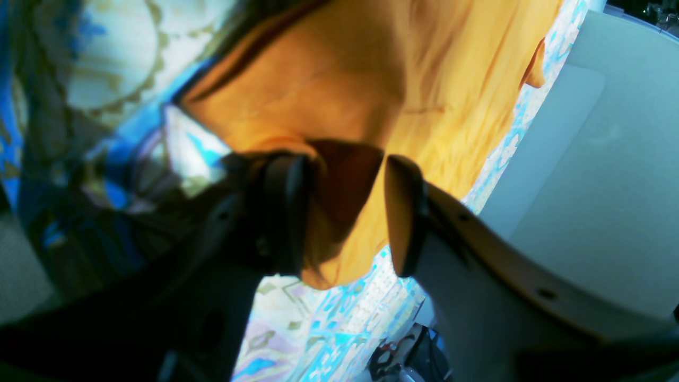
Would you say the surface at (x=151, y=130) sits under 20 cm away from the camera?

Yes

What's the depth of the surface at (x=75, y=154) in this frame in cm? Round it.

About 7 cm

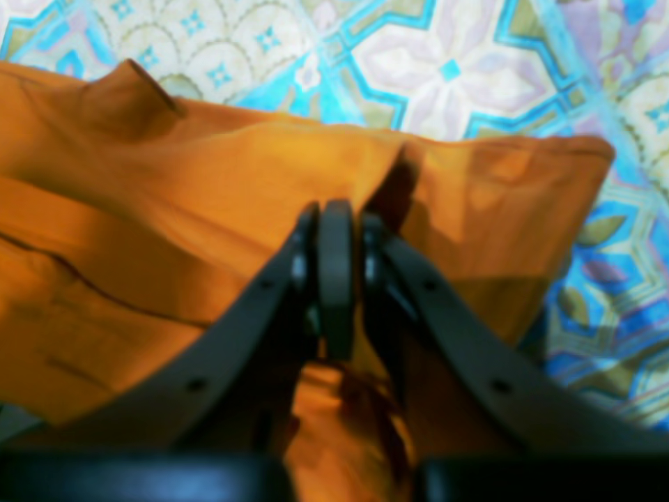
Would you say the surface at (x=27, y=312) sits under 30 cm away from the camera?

Yes

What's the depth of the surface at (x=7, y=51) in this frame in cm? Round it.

About 20 cm

